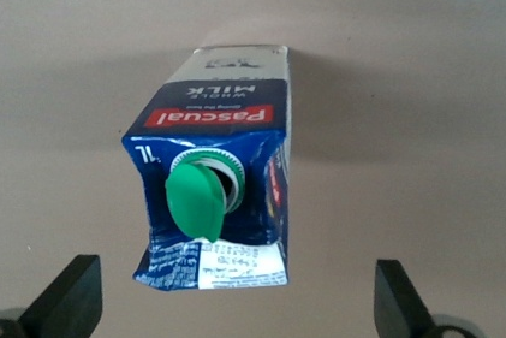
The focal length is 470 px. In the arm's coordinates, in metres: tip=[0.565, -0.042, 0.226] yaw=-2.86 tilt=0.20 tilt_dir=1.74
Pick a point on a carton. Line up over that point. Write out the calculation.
Carton: at (207, 144)
Going straight down, the gripper lands at: (244, 239)
Offset right in the image ≈ -0.015 m
Offset up in the image ≈ 0.039 m
Image right, in the arm's axes = (cos(yaw), sin(yaw)) = (cos(-2.86), sin(-2.86)) = (-0.961, -0.278)
Image up, in the arm's axes = (-sin(yaw), cos(yaw)) = (0.278, -0.961)
Move = offset right × image right + offset up × image up = -0.015 × (-0.961, -0.278) + 0.039 × (0.278, -0.961) = (0.025, -0.033) m
Goal = tip + move = (0.565, -0.042) + (0.025, -0.033) = (0.590, -0.075) m
Length of the move = √(0.025² + (-0.033)²) = 0.041 m
Lined up before the move (within 0.02 m)? 0.041 ≥ 0.02, so no
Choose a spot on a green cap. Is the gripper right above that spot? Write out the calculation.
Green cap: at (198, 199)
Going straight down, the gripper lands at: (244, 239)
Offset right in the image ≈ -0.016 m
Offset up in the image ≈ 0.022 m
Image right, in the arm's axes = (cos(yaw), sin(yaw)) = (cos(-2.86), sin(-2.86)) = (-0.961, -0.278)
Image up, in the arm's axes = (-sin(yaw), cos(yaw)) = (0.278, -0.961)
Move = offset right × image right + offset up × image up = -0.016 × (-0.961, -0.278) + 0.022 × (0.278, -0.961) = (0.021, -0.017) m
Goal = tip + move = (0.565, -0.042) + (0.021, -0.017) = (0.586, -0.059) m
Length of the move = √(0.021² + (-0.017)²) = 0.027 m
Lined up (within 0.02 m)? 0.027 ≥ 0.02, so no
